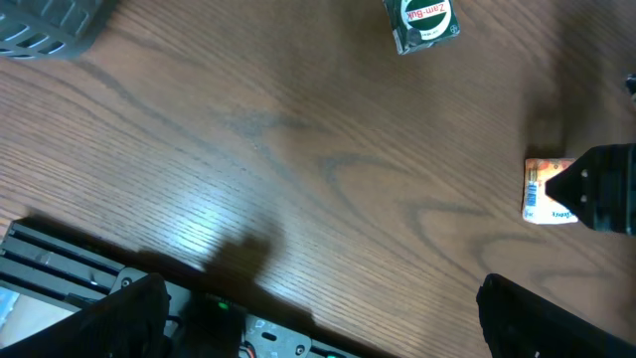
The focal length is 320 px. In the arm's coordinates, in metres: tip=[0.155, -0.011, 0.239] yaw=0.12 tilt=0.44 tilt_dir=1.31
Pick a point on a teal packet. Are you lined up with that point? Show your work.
Teal packet: pixel (424, 24)
Spot straight below the gripper: (277, 198)
Offset right in the image ≈ 0.143 m
Offset up in the image ≈ 0.178 m
Image right, in the arm's axes = (cos(yaw), sin(yaw)) = (cos(0.12), sin(0.12)) = (0.993, 0.120)
Image up, in the arm's axes = (-sin(yaw), cos(yaw)) = (-0.120, 0.993)
Move = offset right × image right + offset up × image up = 0.143 × (0.993, 0.120) + 0.178 × (-0.120, 0.993) = (0.121, 0.194) m
New position = tip + move = (0.155, -0.011) + (0.121, 0.194) = (0.276, 0.183) m
Distance to move = √(0.121² + 0.194²) = 0.229 m
Lined up (within 0.02 m)? 0.229 ≥ 0.02, so no
